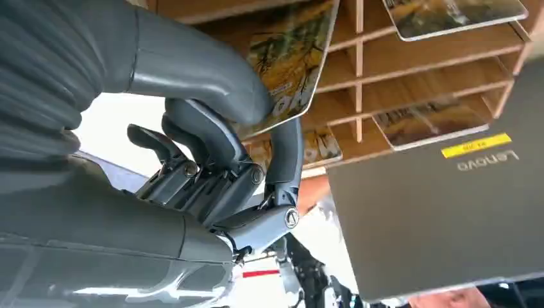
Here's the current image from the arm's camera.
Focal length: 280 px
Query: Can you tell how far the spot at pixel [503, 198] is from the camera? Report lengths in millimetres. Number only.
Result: 282
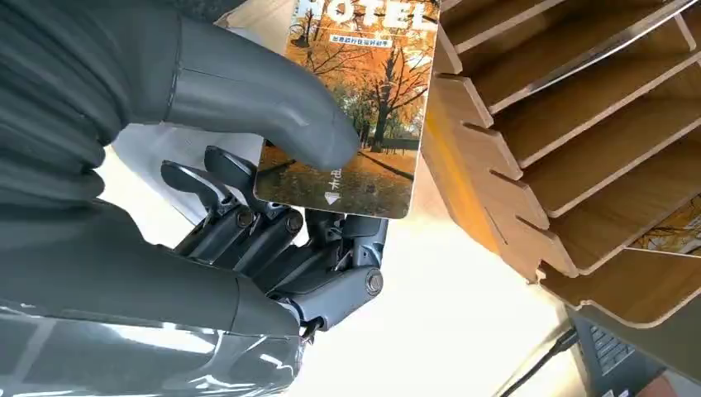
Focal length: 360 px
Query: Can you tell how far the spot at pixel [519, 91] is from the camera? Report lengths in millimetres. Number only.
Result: 150
